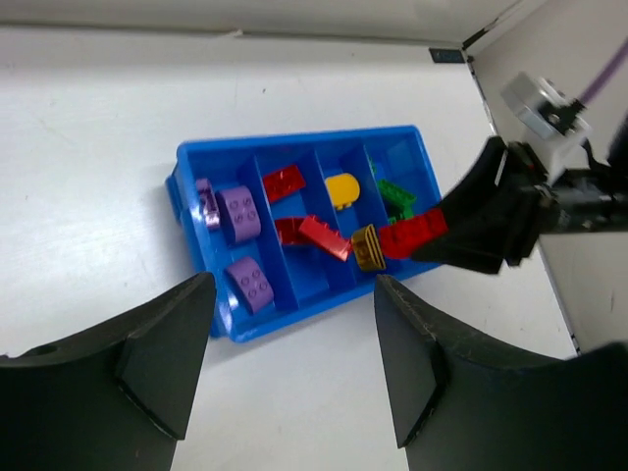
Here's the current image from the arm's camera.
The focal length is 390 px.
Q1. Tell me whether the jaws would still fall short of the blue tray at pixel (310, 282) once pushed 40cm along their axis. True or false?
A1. false

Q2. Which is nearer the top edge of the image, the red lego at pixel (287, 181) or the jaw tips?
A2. The red lego at pixel (287, 181) is nearer the top of the image than the jaw tips.

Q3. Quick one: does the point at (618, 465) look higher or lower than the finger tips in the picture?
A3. The point at (618, 465) is lower in the picture.

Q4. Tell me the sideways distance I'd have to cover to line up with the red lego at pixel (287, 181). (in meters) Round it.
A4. About 0.02m left, I think.

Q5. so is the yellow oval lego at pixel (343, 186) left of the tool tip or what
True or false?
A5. false

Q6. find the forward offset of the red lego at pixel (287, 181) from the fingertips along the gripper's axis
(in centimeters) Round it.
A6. 28cm.

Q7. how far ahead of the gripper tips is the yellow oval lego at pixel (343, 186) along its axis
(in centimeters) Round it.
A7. About 30cm, forward only.

